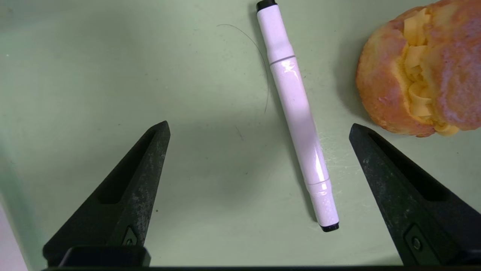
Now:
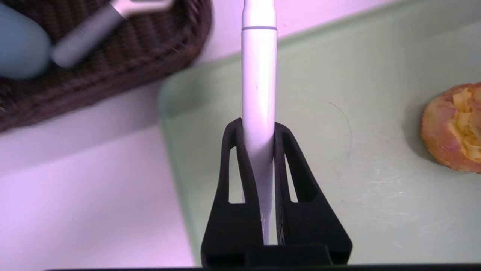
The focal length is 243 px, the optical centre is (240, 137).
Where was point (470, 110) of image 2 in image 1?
[425, 41]
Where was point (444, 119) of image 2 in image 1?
[388, 57]
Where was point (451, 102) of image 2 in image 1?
[400, 31]
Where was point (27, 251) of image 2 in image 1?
out of view
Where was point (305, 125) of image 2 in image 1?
[198, 62]
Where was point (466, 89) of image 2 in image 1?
[423, 11]
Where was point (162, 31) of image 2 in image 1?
out of view
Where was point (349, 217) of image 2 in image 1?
[254, 194]
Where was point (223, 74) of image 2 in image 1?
out of view
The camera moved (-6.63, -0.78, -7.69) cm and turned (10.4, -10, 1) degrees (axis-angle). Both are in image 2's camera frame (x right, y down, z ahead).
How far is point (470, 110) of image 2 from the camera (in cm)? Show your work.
Same point in image 1: (425, 41)
Lens distortion: small
Without the rotation = (425, 41) rotated by (-10.4, 10, -1) degrees = (487, 74)
Disparity in y = 74 - 110 = -36 px
Pixels from centre = 74 - 137 = -63 px
Depth = (focal length * move down - pixels from centre * move ahead) / disparity = (243 * (-0.78) - (-63) * (-7.69)) / (-36) = (-189.54 - 484.47) / (-36) = -674.01 / (-36) = 18.7 cm
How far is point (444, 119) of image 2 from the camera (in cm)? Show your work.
Same point in image 1: (388, 57)
Lens distortion: small
Without the rotation = (388, 57) rotated by (-10.4, 10, -1) degrees = (443, 93)
Disparity in y = 93 - 119 = -26 px
Pixels from centre = 93 - 137 = -44 px
Depth = (focal length * move down - pixels from centre * move ahead) / disparity = (243 * (-0.78) - (-44) * (-7.69)) / (-26) = (-189.54 - 338.36) / (-26) = -527.9 / (-26) = 20.3 cm
